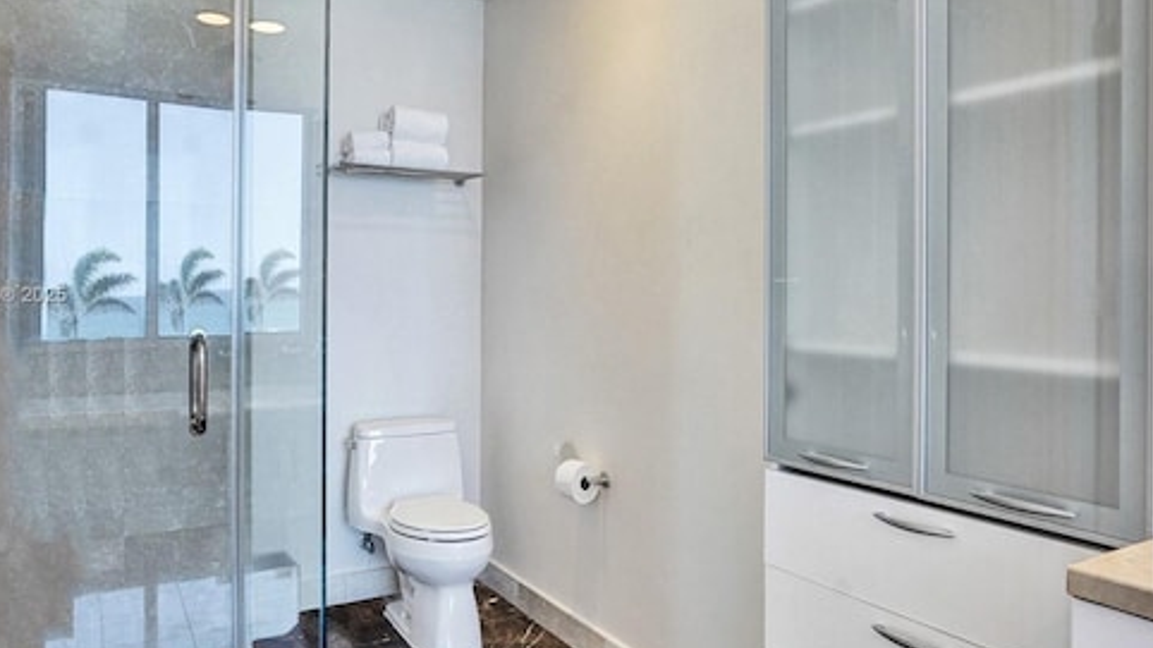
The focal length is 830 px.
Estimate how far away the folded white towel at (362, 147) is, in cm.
318.8
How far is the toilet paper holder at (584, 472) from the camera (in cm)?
278.7
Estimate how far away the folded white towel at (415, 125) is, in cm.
328.7
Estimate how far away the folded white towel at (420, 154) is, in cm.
328.7
